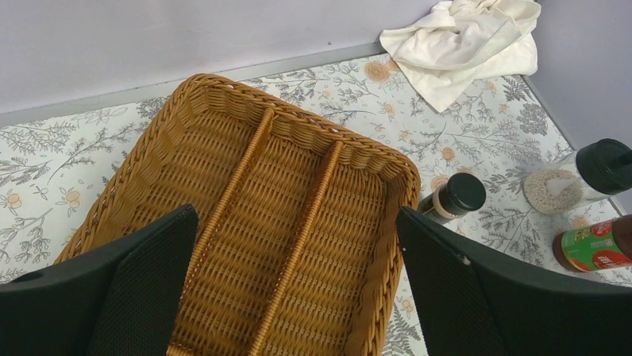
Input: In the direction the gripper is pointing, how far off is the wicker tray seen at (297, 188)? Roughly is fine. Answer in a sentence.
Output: Measured along the approach axis, the fingertips are short of the wicker tray seen at (297, 188) by 167mm.
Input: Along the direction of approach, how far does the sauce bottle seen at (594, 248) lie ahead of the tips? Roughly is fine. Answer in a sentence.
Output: The sauce bottle seen at (594, 248) lies ahead of the gripper tips, along the gripper axis, by 106mm.
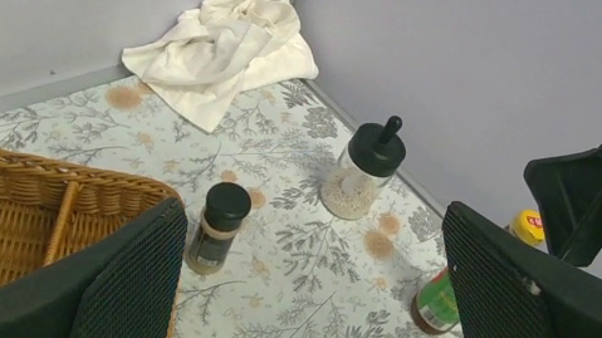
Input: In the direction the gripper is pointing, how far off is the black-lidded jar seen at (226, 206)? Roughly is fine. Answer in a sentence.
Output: Measured along the approach axis, the fingertips are short of the black-lidded jar seen at (226, 206) by 183mm.
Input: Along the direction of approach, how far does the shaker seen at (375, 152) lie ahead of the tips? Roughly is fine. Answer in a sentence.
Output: The shaker seen at (375, 152) lies ahead of the gripper tips, along the gripper axis, by 292mm.
